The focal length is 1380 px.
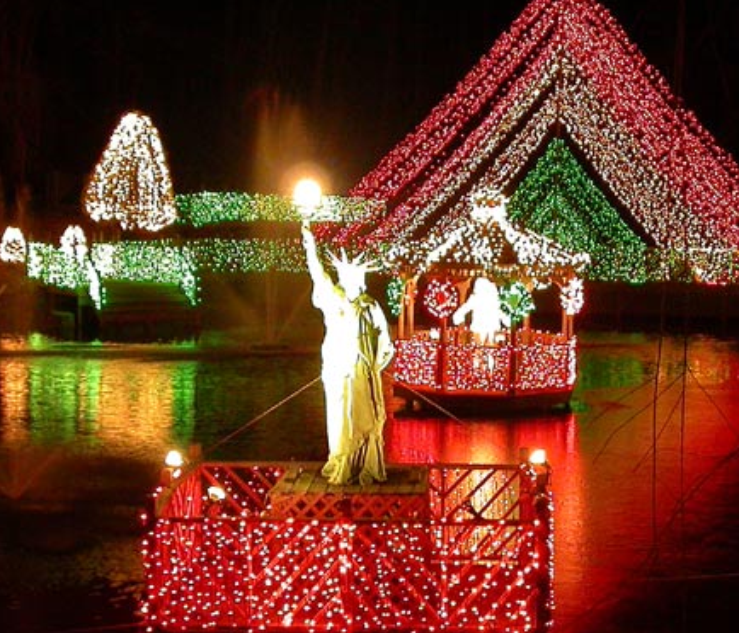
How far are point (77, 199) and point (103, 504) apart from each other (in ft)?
116

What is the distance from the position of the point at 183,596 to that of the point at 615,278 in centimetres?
2726

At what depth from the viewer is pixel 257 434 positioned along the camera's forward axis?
16.0 m

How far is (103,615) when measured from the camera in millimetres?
8858

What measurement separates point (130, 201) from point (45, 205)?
336 inches

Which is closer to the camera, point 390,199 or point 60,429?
point 60,429

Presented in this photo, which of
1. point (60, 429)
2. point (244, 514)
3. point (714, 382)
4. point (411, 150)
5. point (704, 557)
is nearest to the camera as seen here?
point (244, 514)

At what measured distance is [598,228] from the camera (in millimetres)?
36563

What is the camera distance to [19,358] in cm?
2480

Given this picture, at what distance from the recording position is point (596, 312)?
33.9 metres

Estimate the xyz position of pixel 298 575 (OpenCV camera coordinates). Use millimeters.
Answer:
(-409, 1507, 7956)

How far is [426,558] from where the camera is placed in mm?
7853

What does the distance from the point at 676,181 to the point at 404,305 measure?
442 inches

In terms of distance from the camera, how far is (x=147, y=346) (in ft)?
89.8

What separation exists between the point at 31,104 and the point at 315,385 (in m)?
25.9

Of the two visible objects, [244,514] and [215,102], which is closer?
[244,514]

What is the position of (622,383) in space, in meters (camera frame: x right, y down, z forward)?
(3.92, 1.05, 21.60)

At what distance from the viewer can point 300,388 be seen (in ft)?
66.8

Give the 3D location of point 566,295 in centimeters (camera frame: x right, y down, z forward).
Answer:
(277, -30, 1964)

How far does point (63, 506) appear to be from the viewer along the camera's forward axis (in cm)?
1222

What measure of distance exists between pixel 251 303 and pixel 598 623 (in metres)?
26.1

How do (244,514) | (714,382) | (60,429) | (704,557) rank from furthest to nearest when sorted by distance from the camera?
(714,382)
(60,429)
(704,557)
(244,514)

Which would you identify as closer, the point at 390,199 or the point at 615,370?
the point at 615,370
